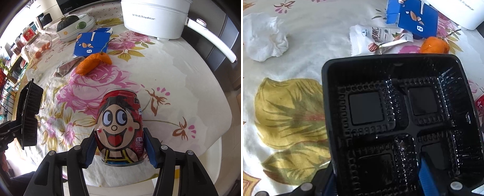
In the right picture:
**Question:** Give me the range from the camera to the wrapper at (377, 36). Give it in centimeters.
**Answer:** About 22.0 centimeters.

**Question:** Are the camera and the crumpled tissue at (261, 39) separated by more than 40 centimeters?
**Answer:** no

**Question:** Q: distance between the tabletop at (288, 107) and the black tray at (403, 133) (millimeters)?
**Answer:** ~118 millimeters

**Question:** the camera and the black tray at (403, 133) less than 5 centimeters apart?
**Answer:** no

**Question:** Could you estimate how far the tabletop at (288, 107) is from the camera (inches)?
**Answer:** The depth is 6.2 inches.

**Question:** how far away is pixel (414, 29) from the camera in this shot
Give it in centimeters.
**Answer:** Estimated at 23.9 centimeters.

